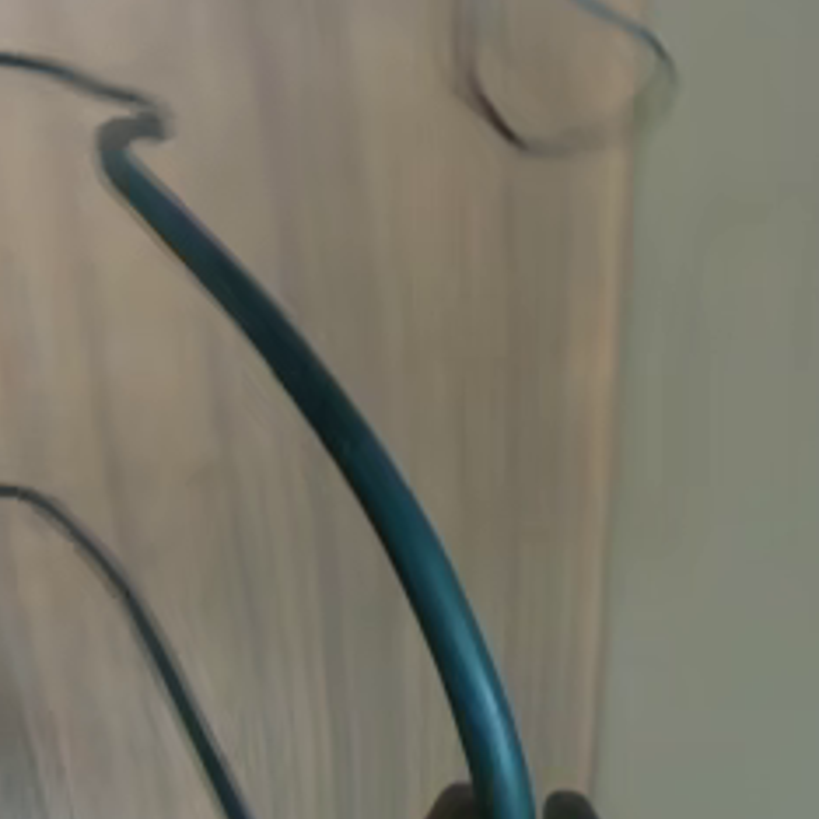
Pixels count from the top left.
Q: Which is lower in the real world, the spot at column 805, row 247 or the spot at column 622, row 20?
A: the spot at column 622, row 20
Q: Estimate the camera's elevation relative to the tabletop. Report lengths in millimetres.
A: 411 millimetres
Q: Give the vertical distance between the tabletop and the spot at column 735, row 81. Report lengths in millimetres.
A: 66 millimetres
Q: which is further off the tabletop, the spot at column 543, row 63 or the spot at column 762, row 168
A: the spot at column 762, row 168
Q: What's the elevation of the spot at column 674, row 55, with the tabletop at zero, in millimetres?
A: 25 millimetres
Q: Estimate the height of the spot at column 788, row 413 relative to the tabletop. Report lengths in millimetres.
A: 118 millimetres
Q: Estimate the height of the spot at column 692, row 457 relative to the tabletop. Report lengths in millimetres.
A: 58 millimetres
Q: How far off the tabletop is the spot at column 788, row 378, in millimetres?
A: 116 millimetres
